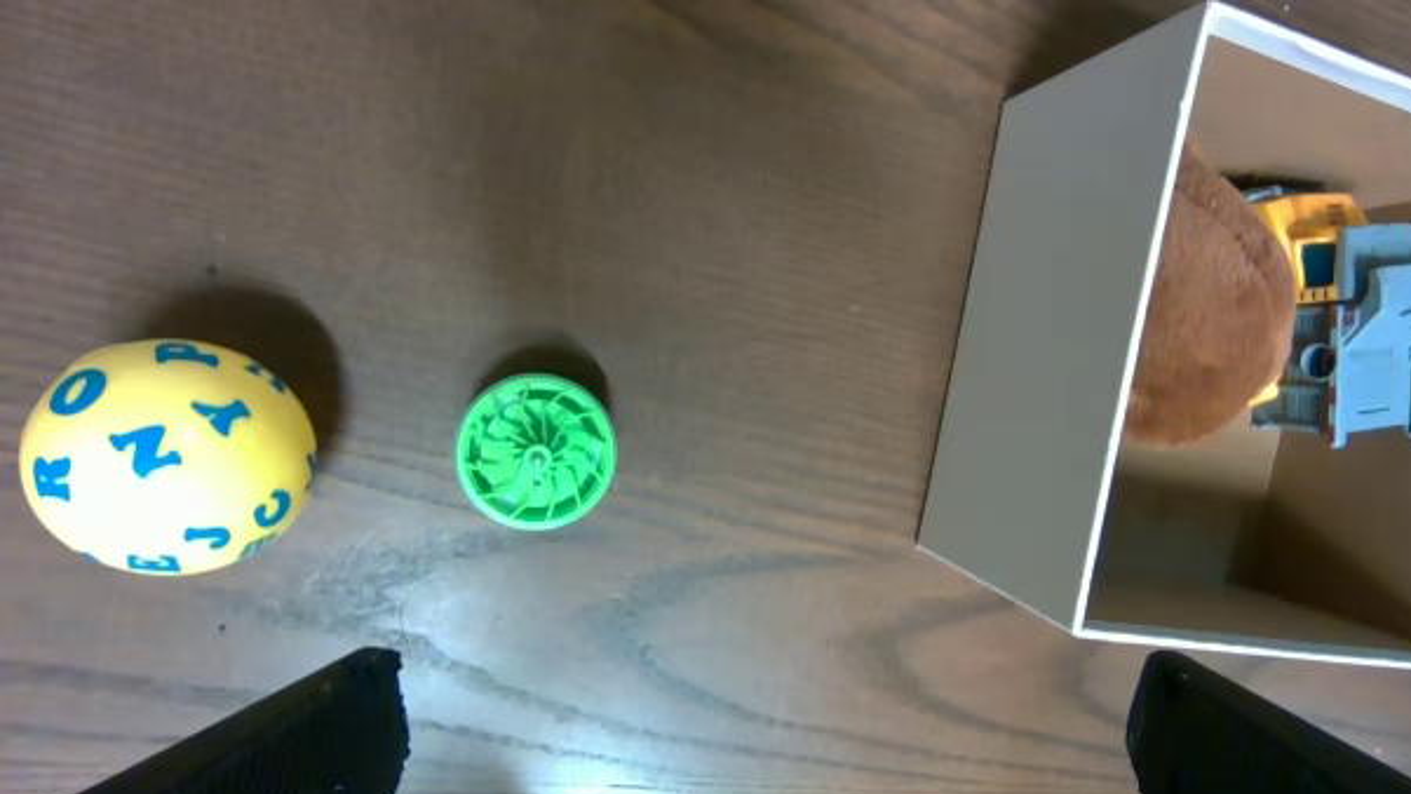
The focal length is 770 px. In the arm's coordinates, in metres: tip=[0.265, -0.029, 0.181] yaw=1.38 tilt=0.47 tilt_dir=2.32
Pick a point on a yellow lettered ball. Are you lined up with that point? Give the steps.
Yellow lettered ball: at (170, 461)
Going straight down, the gripper lands at: (607, 484)
Gap right in the image ≈ -0.112 m
Gap up in the image ≈ 0.015 m
Image right, in the arm's axes = (cos(yaw), sin(yaw)) = (cos(1.38), sin(1.38)) = (0.190, 0.982)
Image up, in the arm's axes = (-sin(yaw), cos(yaw)) = (-0.982, 0.190)
Move = gap right · image right + gap up · image up = -0.112 · (0.190, 0.982) + 0.015 · (-0.982, 0.190) = (-0.036, -0.107) m
Goal = tip + move = (0.265, -0.029) + (-0.036, -0.107) = (0.229, -0.136) m
Distance to move = √((-0.036)² + (-0.107)²) = 0.113 m
Lined up (within 0.02 m)? 0.113 ≥ 0.02, so no
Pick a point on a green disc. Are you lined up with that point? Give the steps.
Green disc: at (534, 449)
Going straight down, the gripper lands at: (607, 484)
Gap right in the image ≈ -0.024 m
Gap up in the image ≈ 0.013 m
Image right, in the arm's axes = (cos(yaw), sin(yaw)) = (cos(1.38), sin(1.38)) = (0.190, 0.982)
Image up, in the arm's axes = (-sin(yaw), cos(yaw)) = (-0.982, 0.190)
Move = gap right · image right + gap up · image up = -0.024 · (0.190, 0.982) + 0.013 · (-0.982, 0.190) = (-0.017, -0.021) m
Goal = tip + move = (0.265, -0.029) + (-0.017, -0.021) = (0.248, -0.050) m
Distance to move = √((-0.017)² + (-0.021)²) = 0.027 m
Lined up (within 0.02 m)? 0.027 ≥ 0.02, so no
